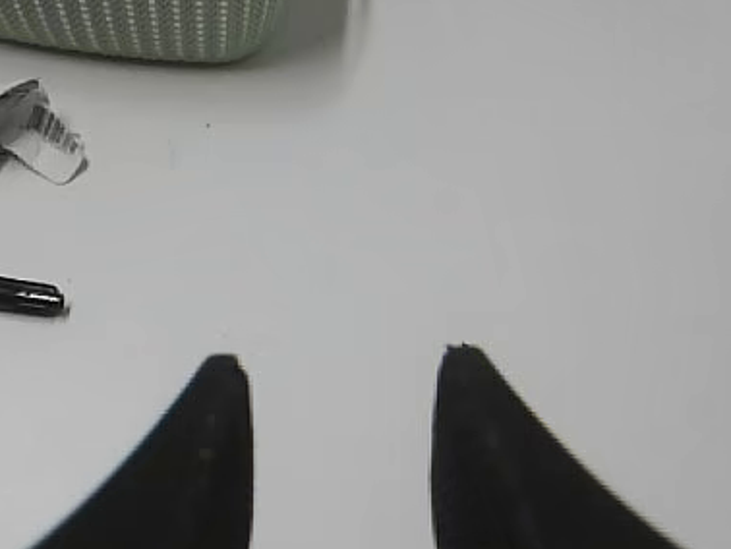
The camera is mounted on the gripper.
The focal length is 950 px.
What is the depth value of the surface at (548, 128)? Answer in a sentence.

The surface at (548, 128) appears at a camera distance of 456 millimeters.

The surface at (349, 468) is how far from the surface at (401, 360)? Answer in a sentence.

From the surface at (401, 360) to the surface at (349, 468) it is 50 millimeters.

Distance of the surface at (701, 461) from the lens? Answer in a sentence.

The distance between the camera and the surface at (701, 461) comes out to 364 millimeters.

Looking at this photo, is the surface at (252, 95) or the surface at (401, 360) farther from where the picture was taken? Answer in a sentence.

Ranking the surface at (252, 95) and the surface at (401, 360) by depth, the farther comes out as the surface at (252, 95).

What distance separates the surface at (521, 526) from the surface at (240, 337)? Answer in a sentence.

The 3D distance between the surface at (521, 526) and the surface at (240, 337) comes to 303 millimeters.

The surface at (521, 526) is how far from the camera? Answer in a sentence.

Relative to the camera, the surface at (521, 526) sits at a depth of 81 millimeters.

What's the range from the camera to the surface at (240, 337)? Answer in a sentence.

The image puts the surface at (240, 337) at a depth of 377 millimeters.

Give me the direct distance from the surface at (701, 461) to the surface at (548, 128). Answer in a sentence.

The Euclidean distance from the surface at (701, 461) to the surface at (548, 128) measures 172 millimeters.

